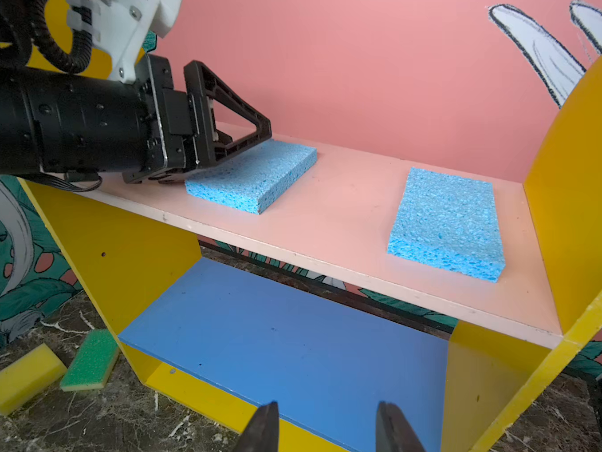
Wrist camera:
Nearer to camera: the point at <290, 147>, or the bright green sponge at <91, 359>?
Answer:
The point at <290, 147>
